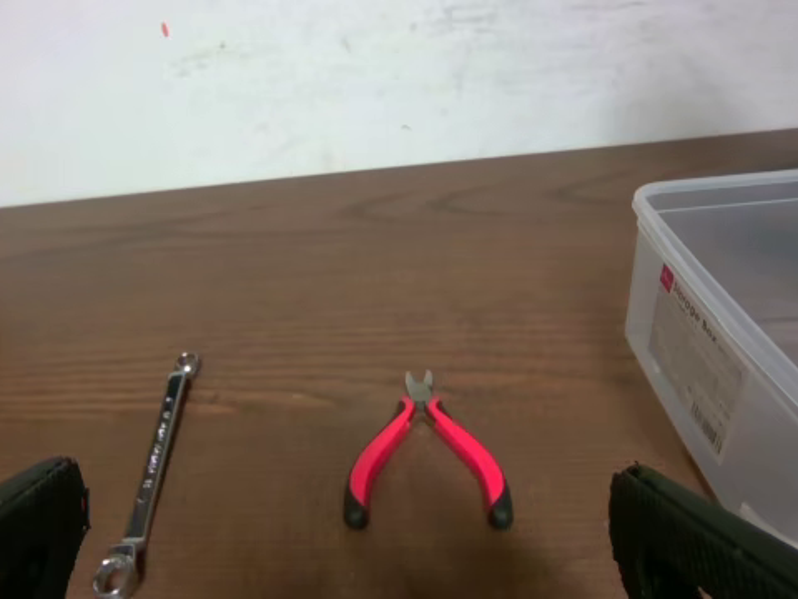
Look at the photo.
- To crop this photo so the red pliers at pixel 421,400 stays in but the silver wrench at pixel 118,574 is cut off, which side should I trim from, right or left?
= left
- In the camera's view, shifting the gripper which way, left or right, would narrow the sideways gap to the silver wrench at pixel 118,574?
= left
- To move the container at pixel 753,285 to the centre of the picture, should it be slid left or right?
= left
- From the camera's view, to sweep the red pliers at pixel 421,400 away from the gripper, do you sweep to the left?
= no
